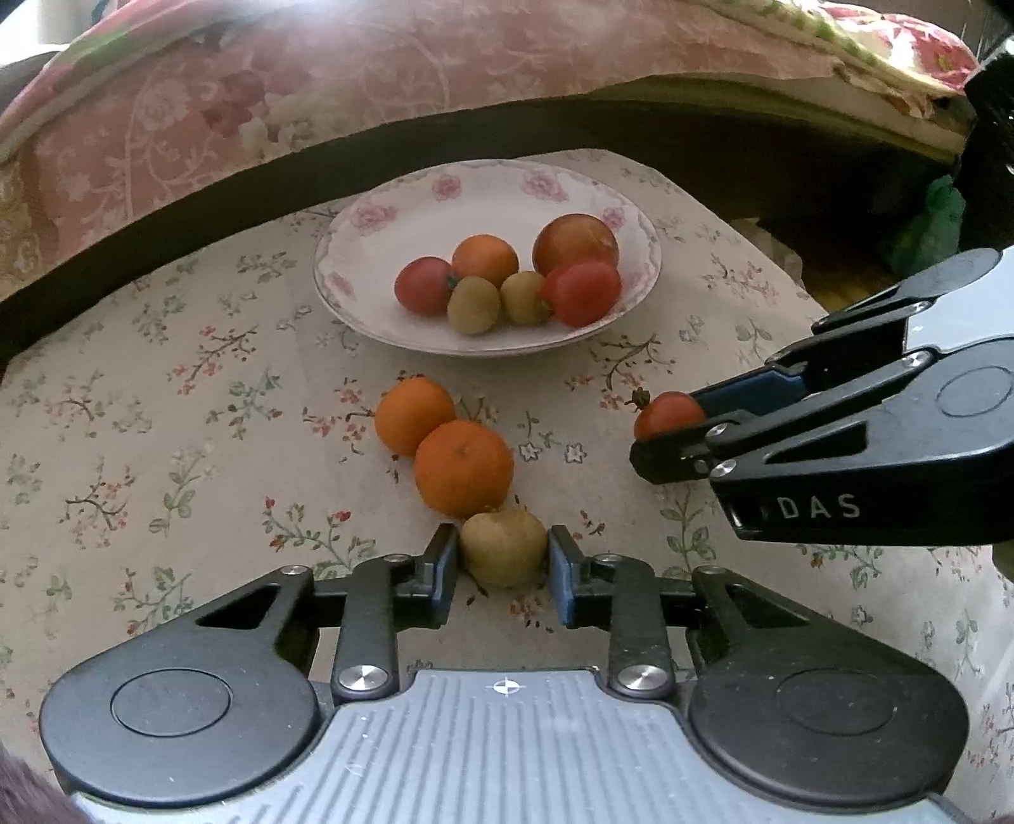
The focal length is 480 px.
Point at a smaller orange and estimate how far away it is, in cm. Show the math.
Location: (414, 416)
Endpoints: (381, 441), (442, 387)
Apparent size = sqrt((442 - 381)^2 + (441 - 387)^2) = 81 px
True size: about 3.2 cm
Depth = focal length * true size / apparent size = 480 * 3.2 / 81 = 19.0 cm
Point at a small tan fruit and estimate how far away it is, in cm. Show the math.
Location: (502, 547)
Endpoints: (503, 509), (503, 589)
Apparent size = 589 - 509 = 80 px
True size: about 2.6 cm
Depth = focal length * true size / apparent size = 480 * 2.6 / 80 = 15.6 cm
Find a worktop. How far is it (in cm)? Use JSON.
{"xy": [159, 406], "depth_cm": 20.8}
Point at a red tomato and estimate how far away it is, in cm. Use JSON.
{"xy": [669, 412], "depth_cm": 16.5}
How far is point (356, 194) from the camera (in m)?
0.317
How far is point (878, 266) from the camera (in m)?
0.807
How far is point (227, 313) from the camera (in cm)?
24.9
